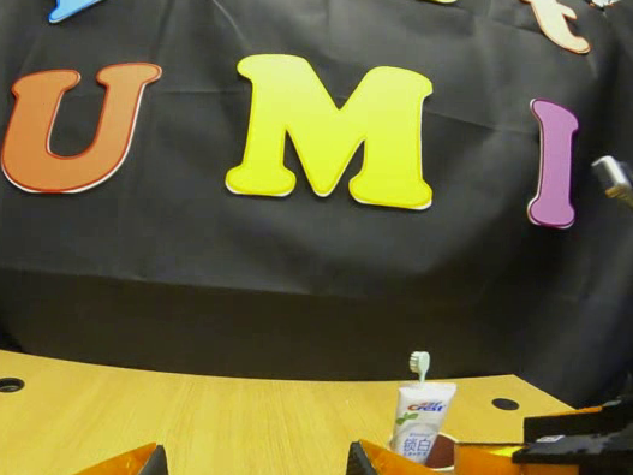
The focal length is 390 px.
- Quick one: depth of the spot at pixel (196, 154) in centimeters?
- 59.7 cm
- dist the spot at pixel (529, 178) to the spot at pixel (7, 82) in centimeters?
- 103.2 cm
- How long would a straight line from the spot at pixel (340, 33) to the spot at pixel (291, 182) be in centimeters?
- 36.8 cm
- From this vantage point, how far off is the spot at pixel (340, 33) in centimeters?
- 65.4 cm
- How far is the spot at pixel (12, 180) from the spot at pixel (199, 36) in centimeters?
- 45.1 cm
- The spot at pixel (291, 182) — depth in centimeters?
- 62.0 cm
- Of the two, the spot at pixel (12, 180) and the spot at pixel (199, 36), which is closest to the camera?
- the spot at pixel (12, 180)
